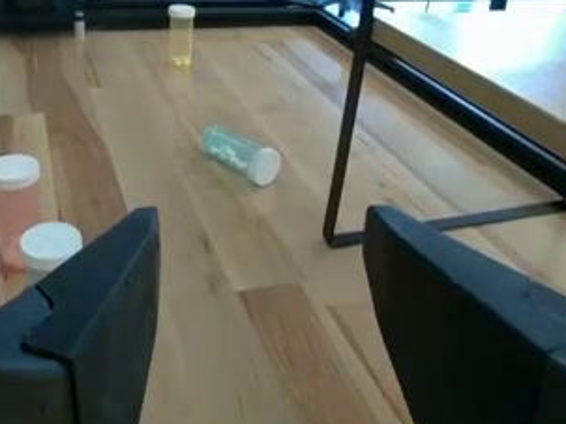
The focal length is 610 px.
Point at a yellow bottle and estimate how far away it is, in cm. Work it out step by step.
Position in the image: (178, 12)
Edge pixels: (182, 4), (182, 66)
Size in the image = 66 - 4 = 62 px
Real size ≈ 6.4 cm
Distance from the camera = focal length · real size / size in the image = 610 · 6.4 / 62 = 63.0 cm
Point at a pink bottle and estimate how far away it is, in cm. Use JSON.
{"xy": [12, 171], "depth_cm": 31.1}
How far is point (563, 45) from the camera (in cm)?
29.3
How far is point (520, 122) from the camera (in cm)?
22.5
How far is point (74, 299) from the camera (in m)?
0.071
